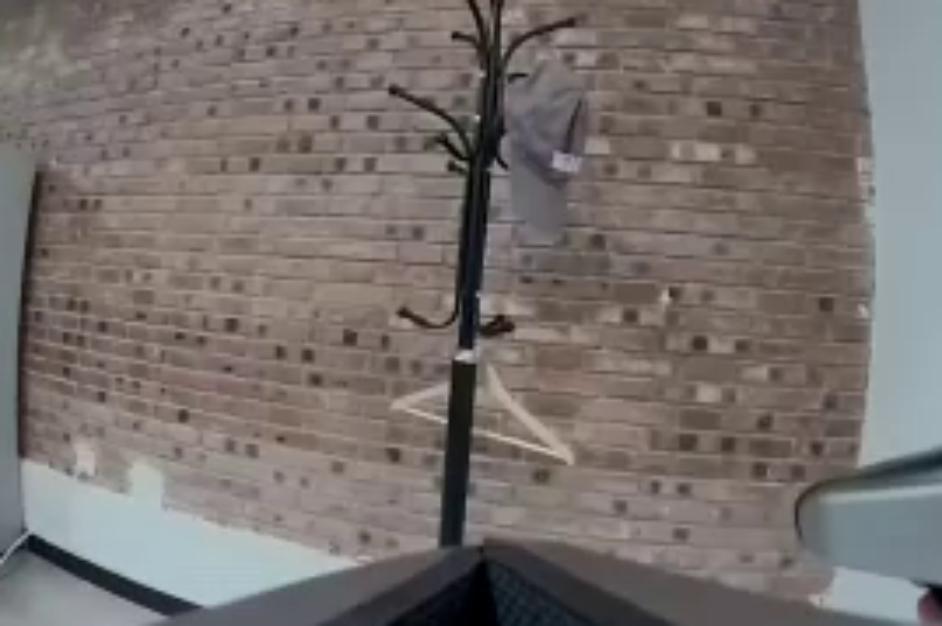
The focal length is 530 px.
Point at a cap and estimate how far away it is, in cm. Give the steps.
Position in the image: (548, 117)
Edge pixels: (538, 243), (549, 61)
Size in pixels = √((549 − 538)² + (243 − 61)²) = 182 px
Real size ≈ 30.4 cm
Distance from the camera = focal length × real size / size in pixels = 530 × 30.4 / 182 = 88.5 cm
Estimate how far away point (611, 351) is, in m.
1.301
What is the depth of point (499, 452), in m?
1.329
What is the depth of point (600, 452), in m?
1.287
